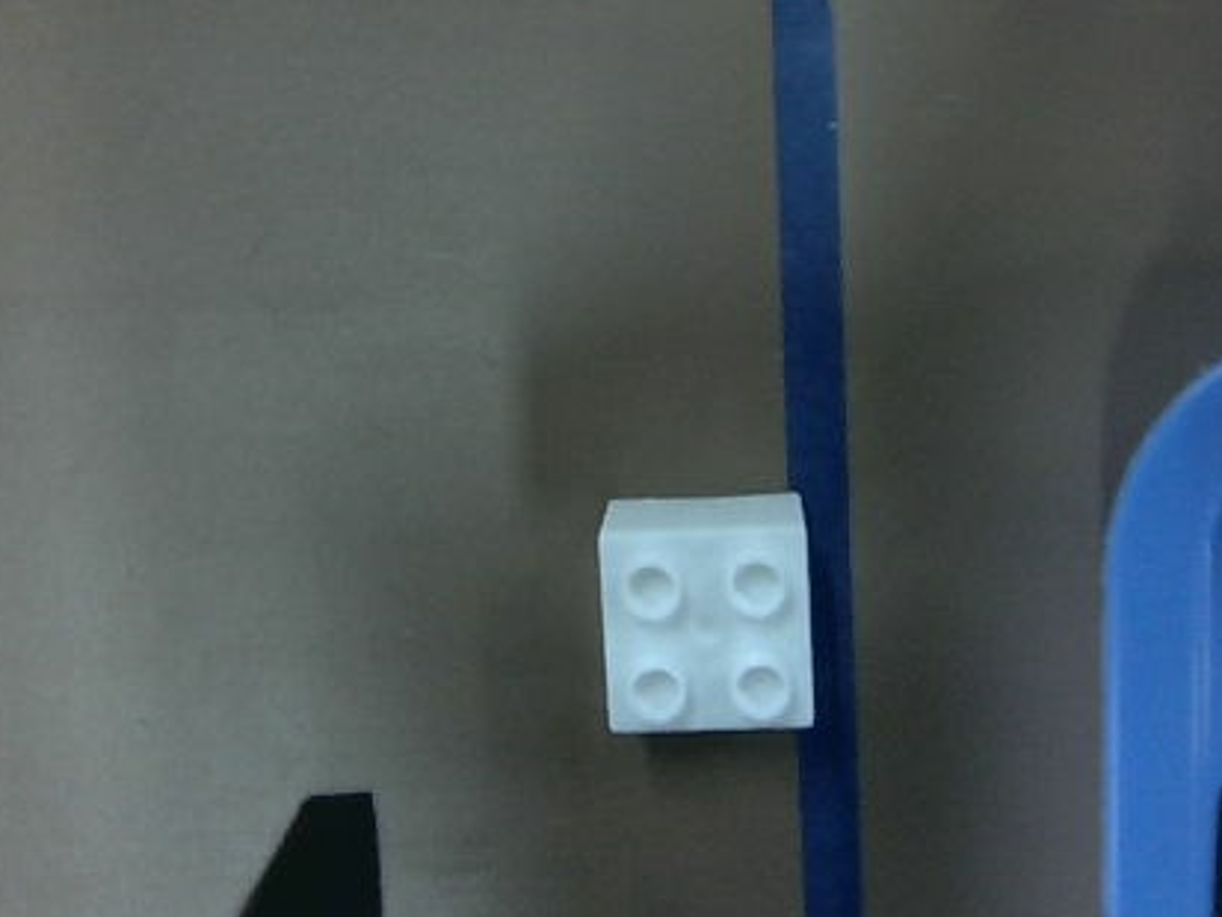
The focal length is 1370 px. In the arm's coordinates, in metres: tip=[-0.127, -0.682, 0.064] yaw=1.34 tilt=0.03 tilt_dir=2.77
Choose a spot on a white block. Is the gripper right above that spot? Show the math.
White block: at (705, 575)
Going straight down, the gripper lands at: (779, 657)
Offset right in the picture ≈ -0.011 m
Offset up in the picture ≈ 0.013 m
Picture right, in the arm's axes = (cos(yaw), sin(yaw)) = (cos(1.34), sin(1.34)) = (0.229, 0.973)
Picture up, in the arm's axes = (-sin(yaw), cos(yaw)) = (-0.973, 0.229)
Move = offset right × picture right + offset up × picture up = -0.011 × (0.229, 0.973) + 0.013 × (-0.973, 0.229) = (-0.015, -0.008) m
Target = tip + move = (-0.127, -0.682) + (-0.015, -0.008) = (-0.142, -0.690) m
Length of the move = √((-0.015)² + (-0.008)²) = 0.017 m
Lined up (within 0.02 m)? 0.017 < 0.02, so yes
